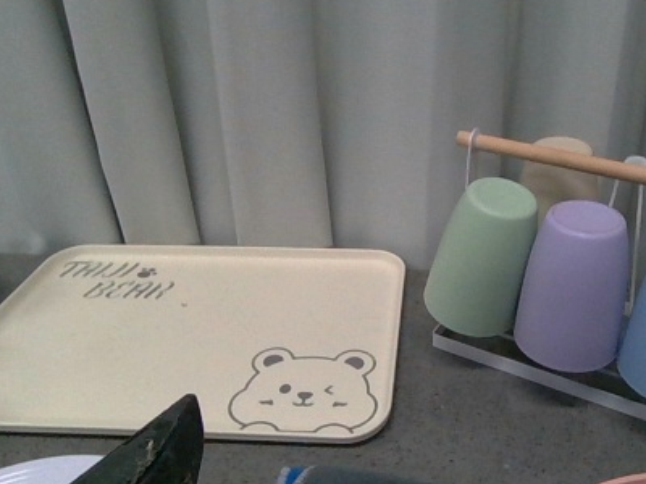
Prompt: Which direction, left or right, would you tug the pale green cup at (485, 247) to get it farther from the middle of the image?
Response: right

Prompt: In a list sorted by increasing x-coordinate, would an object exactly at the image centre come before or after the pale green cup?
Response: before

